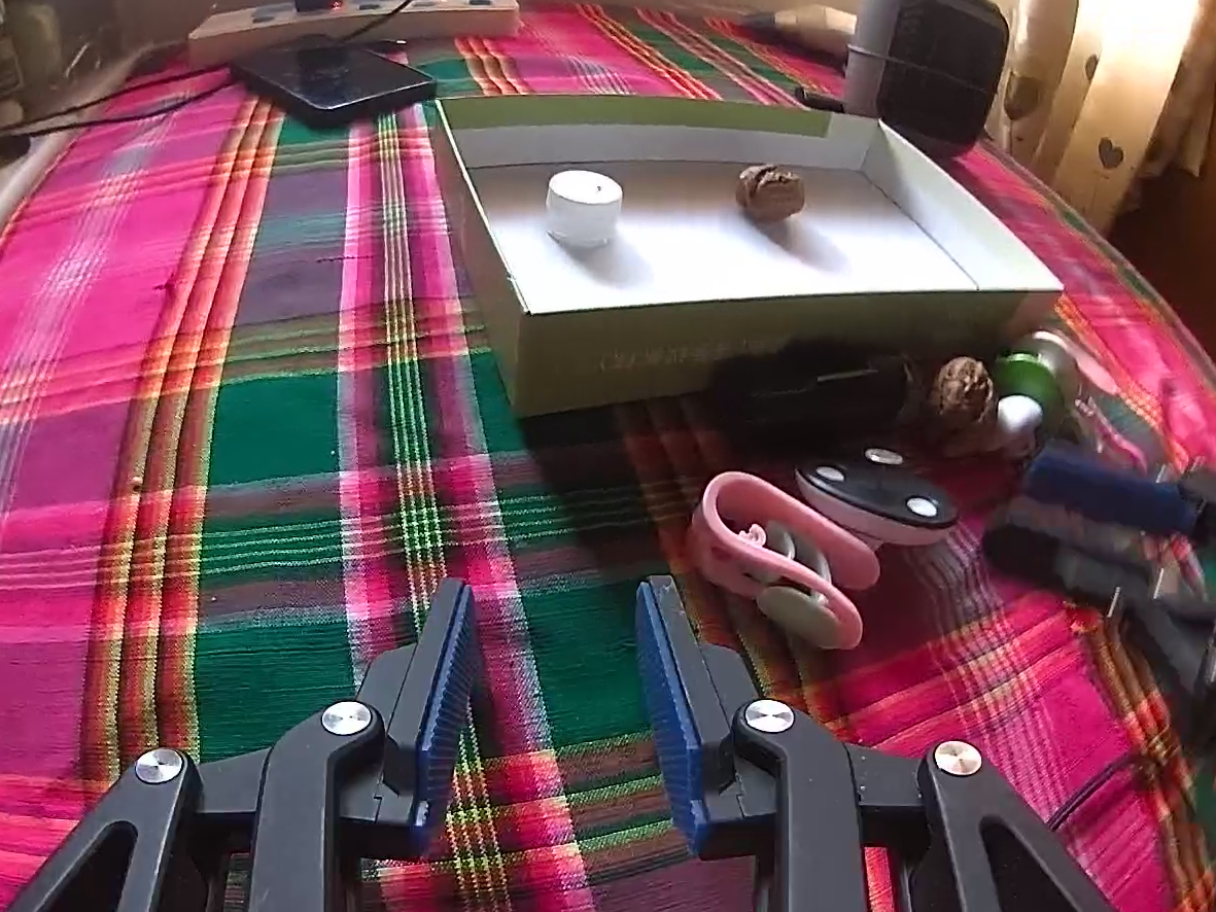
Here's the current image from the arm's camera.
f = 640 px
[request] Starting at the pink clip and applying the offset to the white cup twice, on which side of the white cup do you land, left or right?
[reply] left
[request] To centre the black-and-white disc, which direction would be counterproductive to pan, right or left?
[reply] left
[request] With scissors working up from the picture's bottom, which of the white cup or the pink clip do they reach first?
[reply] the pink clip
[request] On a slide of this picture viewed from its reverse side, which way from the white cup is the pink clip, right or left?
[reply] left
[request] Turning the photo upside down by flipping it top to bottom, on which side would the black-and-white disc appear, left or right?
[reply] right
